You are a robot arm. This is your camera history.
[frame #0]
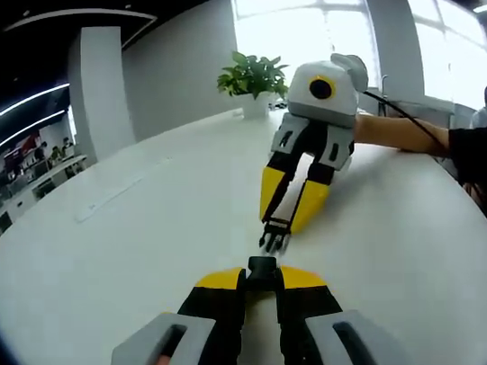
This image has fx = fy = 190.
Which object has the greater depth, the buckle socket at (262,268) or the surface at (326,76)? The surface at (326,76).
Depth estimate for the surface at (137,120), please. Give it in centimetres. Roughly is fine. Approx. 272 centimetres.
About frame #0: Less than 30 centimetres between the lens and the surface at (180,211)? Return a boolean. True
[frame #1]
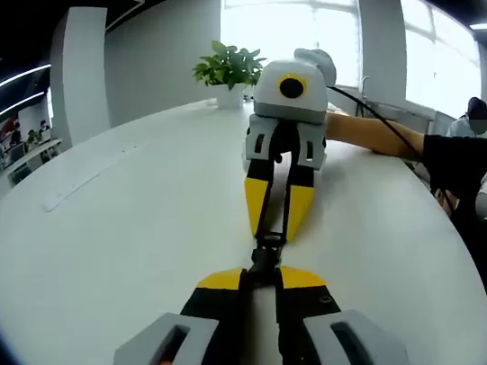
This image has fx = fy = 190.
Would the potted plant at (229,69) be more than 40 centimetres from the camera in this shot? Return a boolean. True
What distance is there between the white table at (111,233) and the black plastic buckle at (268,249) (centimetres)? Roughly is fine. Approx. 16 centimetres.
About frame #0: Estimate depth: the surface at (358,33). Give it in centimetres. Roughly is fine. Approx. 144 centimetres.
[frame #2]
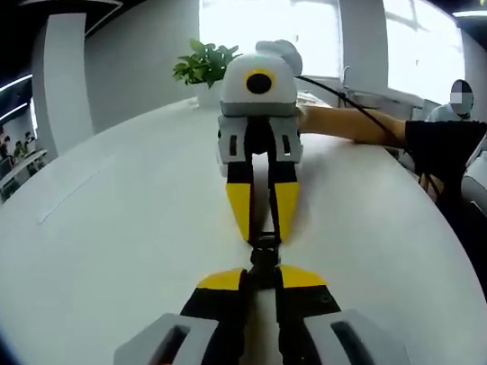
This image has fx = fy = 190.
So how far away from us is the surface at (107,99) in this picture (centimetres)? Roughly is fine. Approx. 208 centimetres.
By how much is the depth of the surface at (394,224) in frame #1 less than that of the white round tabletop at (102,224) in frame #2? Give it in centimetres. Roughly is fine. 3 centimetres.
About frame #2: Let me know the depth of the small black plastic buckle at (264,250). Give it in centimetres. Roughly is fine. Approx. 13 centimetres.
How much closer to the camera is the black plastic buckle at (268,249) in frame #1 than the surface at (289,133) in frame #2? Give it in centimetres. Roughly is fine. 4 centimetres.
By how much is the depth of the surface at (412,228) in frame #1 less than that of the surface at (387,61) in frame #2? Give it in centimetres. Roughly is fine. 138 centimetres.
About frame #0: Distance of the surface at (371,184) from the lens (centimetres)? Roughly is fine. Approx. 21 centimetres.
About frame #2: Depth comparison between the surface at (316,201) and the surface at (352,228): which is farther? The surface at (316,201).
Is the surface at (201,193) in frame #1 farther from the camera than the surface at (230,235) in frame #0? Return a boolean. True
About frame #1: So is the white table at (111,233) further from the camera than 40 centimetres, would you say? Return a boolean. False
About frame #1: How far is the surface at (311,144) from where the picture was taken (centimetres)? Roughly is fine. Approx. 18 centimetres.
